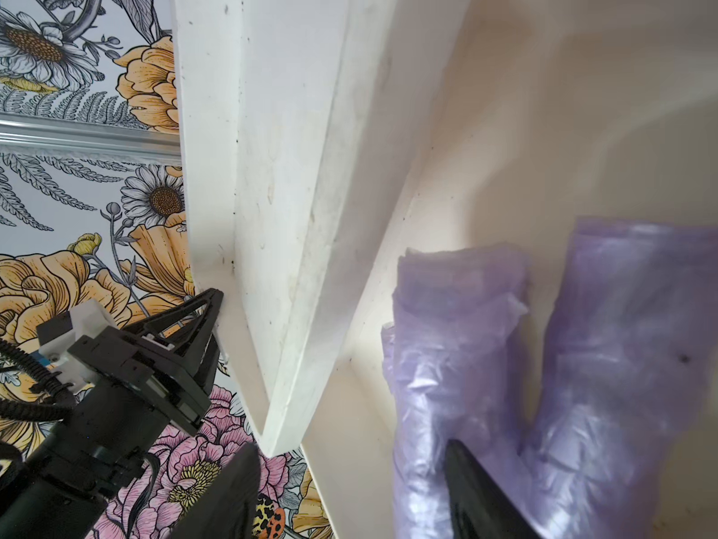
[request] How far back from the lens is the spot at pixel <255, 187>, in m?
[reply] 0.203 m
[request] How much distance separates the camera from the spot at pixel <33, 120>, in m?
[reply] 0.465 m
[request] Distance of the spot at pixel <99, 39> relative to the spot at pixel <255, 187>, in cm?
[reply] 36.1 cm
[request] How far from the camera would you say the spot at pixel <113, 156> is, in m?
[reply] 0.532 m
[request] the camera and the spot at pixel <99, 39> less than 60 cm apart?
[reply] yes
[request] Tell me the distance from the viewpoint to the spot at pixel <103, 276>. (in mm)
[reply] 503 mm
